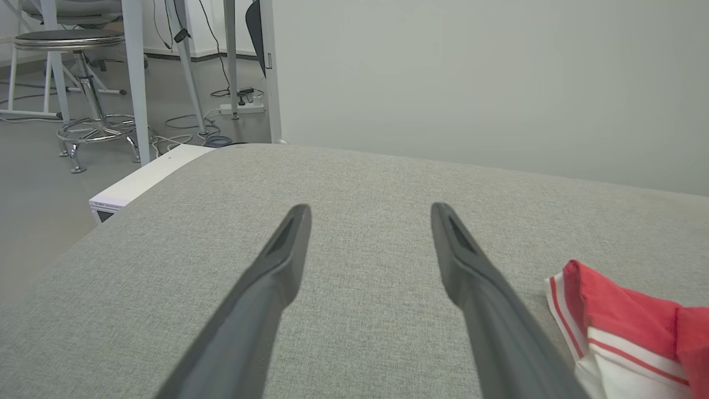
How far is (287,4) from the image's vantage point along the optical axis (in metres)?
0.642

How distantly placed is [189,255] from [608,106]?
0.785 metres

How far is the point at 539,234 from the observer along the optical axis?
1.075 ft

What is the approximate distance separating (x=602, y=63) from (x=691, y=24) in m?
0.151

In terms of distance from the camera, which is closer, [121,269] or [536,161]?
[121,269]

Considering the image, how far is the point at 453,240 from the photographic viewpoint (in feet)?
0.288

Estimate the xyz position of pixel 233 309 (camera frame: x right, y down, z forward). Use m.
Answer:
(-0.027, 0.024, 0.069)

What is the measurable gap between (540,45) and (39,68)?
3.284 m

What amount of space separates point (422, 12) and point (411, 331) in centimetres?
60.0

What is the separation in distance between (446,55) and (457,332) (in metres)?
0.572

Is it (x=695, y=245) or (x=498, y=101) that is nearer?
(x=695, y=245)

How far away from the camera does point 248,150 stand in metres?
0.509

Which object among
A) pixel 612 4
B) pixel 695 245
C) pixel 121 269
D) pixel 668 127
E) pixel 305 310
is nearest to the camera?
pixel 305 310

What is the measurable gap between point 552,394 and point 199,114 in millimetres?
1649

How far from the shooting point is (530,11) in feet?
1.799

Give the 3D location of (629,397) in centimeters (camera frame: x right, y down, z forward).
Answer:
(18.4, 13.3, 19.3)

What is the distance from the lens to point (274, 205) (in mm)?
357

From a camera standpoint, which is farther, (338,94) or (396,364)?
(338,94)

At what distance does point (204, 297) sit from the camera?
0.253m

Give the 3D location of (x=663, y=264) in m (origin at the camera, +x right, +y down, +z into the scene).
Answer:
(0.318, 0.067, 0.297)

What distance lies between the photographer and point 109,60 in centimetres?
233.6

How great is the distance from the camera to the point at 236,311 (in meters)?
0.068

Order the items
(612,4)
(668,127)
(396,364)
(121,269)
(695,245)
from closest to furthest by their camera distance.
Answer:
1. (396,364)
2. (121,269)
3. (695,245)
4. (612,4)
5. (668,127)
